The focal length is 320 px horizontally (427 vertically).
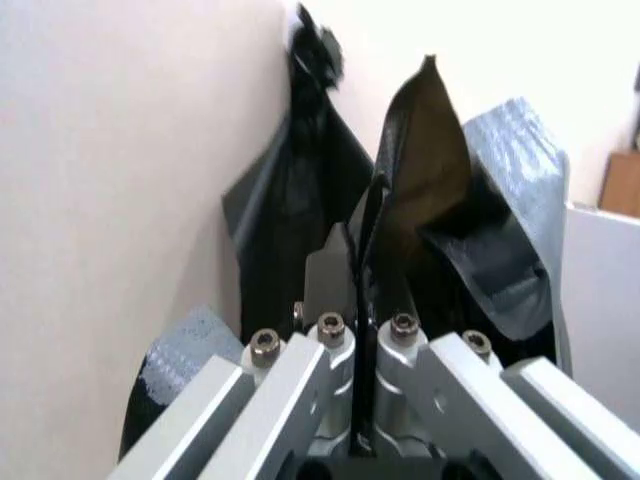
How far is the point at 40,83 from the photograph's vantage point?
0.274m

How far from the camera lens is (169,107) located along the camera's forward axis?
33.9 cm

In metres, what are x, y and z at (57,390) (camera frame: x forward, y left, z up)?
(0.327, 0.266, -0.112)

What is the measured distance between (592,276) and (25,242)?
0.956 meters

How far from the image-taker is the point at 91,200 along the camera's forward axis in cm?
31.3

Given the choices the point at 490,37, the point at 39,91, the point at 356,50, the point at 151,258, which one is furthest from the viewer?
the point at 490,37

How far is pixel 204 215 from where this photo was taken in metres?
0.387

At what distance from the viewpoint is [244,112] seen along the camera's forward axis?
391 millimetres

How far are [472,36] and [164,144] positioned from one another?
600 millimetres

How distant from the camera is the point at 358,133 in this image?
20.19 inches

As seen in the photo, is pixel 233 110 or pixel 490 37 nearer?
pixel 233 110

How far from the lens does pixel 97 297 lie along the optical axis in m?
0.333

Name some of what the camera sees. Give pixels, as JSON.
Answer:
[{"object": "bag", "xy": [424, 191]}]

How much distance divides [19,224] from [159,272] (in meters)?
0.124

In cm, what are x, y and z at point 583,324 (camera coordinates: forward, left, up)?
(73.1, -59.7, -13.6)

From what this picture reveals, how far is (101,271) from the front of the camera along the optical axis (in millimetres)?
331

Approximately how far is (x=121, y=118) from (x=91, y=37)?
5.5 centimetres

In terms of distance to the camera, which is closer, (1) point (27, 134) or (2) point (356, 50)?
(1) point (27, 134)
